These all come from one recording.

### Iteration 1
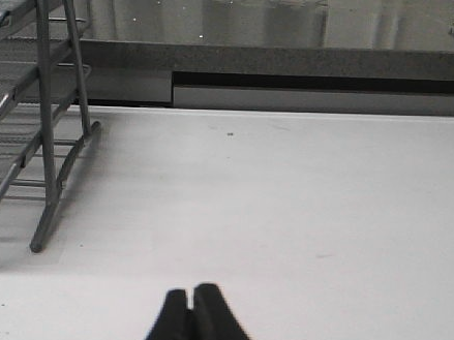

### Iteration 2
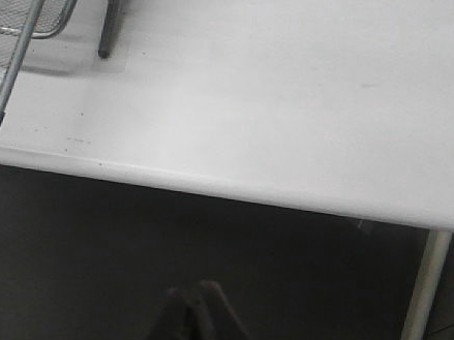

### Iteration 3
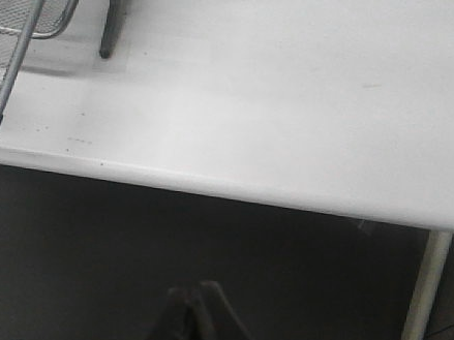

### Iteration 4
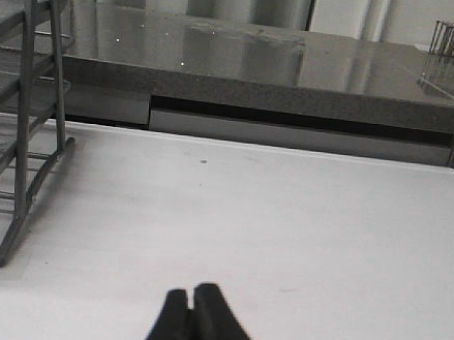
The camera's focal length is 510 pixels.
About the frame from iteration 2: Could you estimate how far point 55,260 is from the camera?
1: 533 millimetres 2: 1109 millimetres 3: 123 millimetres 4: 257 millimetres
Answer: 2: 1109 millimetres
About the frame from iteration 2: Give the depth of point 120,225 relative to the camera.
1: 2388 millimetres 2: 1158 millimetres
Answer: 2: 1158 millimetres
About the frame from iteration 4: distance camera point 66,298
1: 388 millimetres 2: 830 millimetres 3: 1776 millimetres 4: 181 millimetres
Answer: 1: 388 millimetres
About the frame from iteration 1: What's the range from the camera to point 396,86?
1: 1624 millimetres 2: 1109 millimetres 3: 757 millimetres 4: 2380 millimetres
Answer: 3: 757 millimetres
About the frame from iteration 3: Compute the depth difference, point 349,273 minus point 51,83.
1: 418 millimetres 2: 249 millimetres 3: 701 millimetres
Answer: 3: 701 millimetres
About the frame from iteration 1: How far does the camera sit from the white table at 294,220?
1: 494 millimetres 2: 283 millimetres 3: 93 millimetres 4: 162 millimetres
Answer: 1: 494 millimetres
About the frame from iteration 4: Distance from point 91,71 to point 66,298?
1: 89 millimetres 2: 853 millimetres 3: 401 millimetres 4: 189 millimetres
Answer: 3: 401 millimetres
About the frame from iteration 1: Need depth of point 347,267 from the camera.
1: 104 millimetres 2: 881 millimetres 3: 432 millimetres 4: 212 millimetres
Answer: 3: 432 millimetres
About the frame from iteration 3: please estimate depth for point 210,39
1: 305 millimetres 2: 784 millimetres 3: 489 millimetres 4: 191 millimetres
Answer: 3: 489 millimetres
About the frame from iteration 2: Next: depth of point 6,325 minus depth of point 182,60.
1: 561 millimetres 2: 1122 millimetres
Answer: 1: 561 millimetres
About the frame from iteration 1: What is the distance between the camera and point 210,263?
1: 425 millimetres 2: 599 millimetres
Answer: 1: 425 millimetres
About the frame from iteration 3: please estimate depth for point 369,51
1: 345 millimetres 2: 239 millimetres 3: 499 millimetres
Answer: 3: 499 millimetres
